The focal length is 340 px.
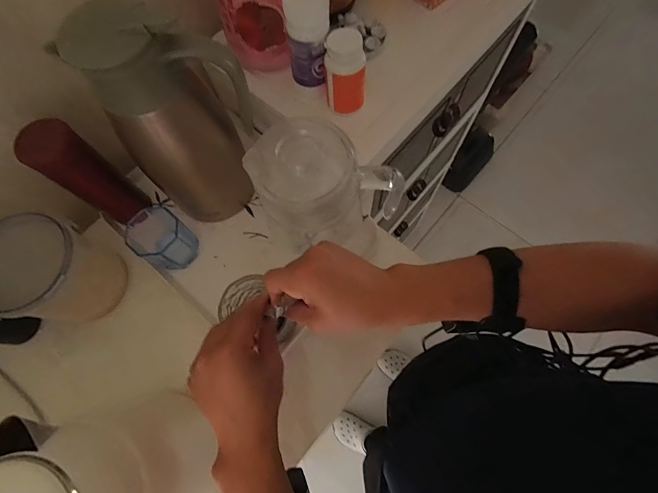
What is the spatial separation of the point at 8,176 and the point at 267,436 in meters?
0.459

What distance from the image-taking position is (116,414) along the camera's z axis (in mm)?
311

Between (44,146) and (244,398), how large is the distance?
35.3 centimetres

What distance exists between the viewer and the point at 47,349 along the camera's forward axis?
0.493m

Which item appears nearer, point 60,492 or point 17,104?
point 60,492

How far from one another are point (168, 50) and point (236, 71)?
65 mm

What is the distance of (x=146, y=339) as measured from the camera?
498mm

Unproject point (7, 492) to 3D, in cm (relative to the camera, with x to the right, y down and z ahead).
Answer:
(-21.9, 16.7, 23.4)

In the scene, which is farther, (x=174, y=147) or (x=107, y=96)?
(x=174, y=147)

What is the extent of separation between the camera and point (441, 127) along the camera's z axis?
0.636 metres

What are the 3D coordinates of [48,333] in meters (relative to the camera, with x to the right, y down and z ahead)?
(-0.407, 0.126, 0.498)

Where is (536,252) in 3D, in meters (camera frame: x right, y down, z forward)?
(0.191, 0.006, 0.316)

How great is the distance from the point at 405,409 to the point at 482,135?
1.553 metres

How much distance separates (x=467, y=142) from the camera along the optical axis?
1.725 metres

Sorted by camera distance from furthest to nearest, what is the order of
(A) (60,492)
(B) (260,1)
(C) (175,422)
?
(B) (260,1)
(C) (175,422)
(A) (60,492)

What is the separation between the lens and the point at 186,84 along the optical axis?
35.8 cm

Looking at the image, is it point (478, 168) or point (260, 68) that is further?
point (478, 168)

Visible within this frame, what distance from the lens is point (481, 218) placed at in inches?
64.11

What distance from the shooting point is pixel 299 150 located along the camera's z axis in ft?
1.022

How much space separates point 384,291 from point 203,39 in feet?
0.948

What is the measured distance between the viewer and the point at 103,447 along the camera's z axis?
0.281 m

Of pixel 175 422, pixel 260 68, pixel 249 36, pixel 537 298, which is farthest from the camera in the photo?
pixel 260 68

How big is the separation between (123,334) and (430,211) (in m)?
1.469
